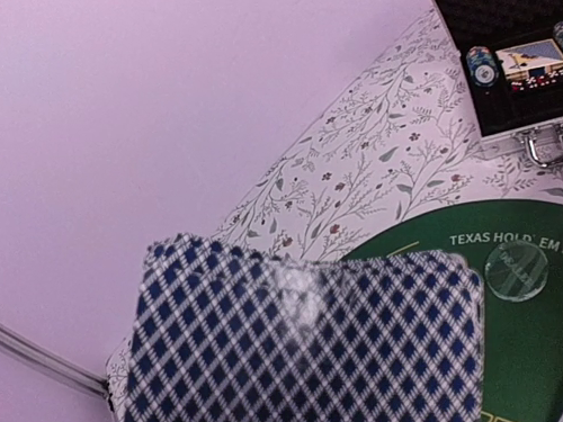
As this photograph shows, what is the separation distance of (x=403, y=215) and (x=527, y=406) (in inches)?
10.05

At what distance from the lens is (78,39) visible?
1.508 ft

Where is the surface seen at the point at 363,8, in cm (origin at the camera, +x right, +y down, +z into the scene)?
(15.5, -39.6, 66.6)

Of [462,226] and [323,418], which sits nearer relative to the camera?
[323,418]

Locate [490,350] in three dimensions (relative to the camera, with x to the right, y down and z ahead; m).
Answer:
(0.175, 0.117, 0.275)

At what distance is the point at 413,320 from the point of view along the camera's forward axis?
61 mm

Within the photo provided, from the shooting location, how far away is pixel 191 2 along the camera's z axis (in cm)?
52.2

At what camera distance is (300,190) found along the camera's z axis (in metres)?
0.583

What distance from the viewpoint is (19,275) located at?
508 millimetres

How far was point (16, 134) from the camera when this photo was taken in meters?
0.454

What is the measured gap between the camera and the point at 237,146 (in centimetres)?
63.8

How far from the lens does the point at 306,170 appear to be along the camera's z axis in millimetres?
606

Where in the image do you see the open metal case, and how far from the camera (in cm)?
(526, 131), 35.1 cm

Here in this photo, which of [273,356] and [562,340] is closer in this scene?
[273,356]

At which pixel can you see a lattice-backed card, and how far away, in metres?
(301, 378), 0.060 metres

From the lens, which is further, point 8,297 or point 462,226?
point 8,297

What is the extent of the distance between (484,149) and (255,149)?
38.4cm

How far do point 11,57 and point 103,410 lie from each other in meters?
0.595

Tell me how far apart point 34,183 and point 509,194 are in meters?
0.621
